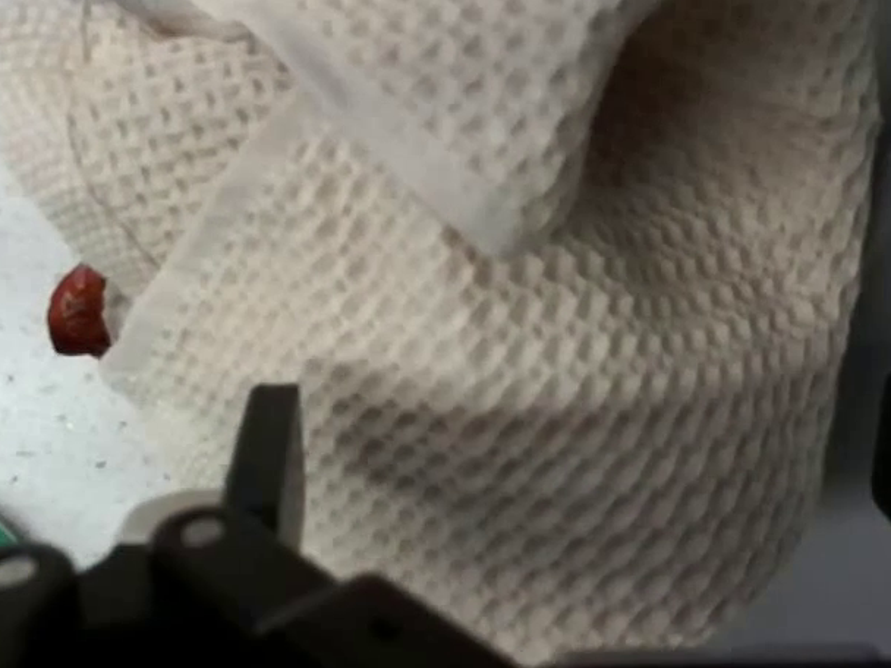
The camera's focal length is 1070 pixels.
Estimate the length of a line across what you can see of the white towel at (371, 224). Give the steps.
True size ≈ 14.0 cm
Opposite edges: (53, 224), (866, 224)
Size in pixels = 866 − 53 = 813 px
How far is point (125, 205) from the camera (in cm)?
18.4
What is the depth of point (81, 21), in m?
0.18
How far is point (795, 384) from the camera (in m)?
0.18
